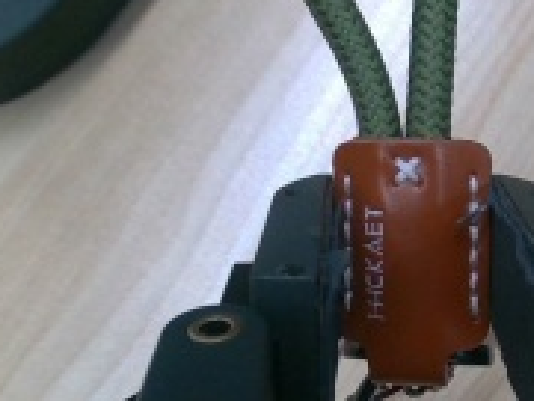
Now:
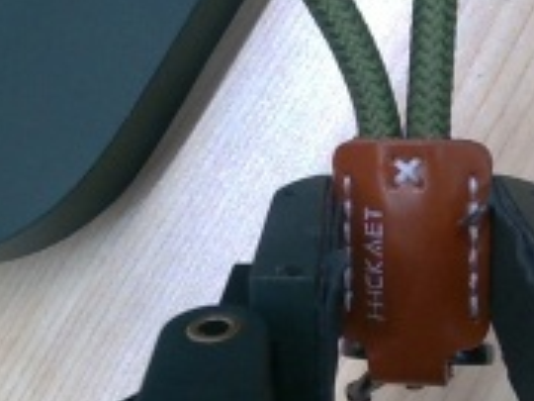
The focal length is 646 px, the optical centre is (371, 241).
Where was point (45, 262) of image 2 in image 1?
out of view
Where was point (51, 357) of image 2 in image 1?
out of view
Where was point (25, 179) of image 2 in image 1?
out of view
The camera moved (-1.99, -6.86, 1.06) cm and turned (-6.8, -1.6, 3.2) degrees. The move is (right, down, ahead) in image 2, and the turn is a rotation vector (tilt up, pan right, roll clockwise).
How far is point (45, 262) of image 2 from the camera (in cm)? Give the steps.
Match in image 1: out of view, so can't triangulate
Depth by eye ≈ 21.0 cm
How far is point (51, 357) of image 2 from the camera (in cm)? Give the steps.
Match in image 1: out of view, so can't triangulate
Depth by eye ≈ 20.9 cm
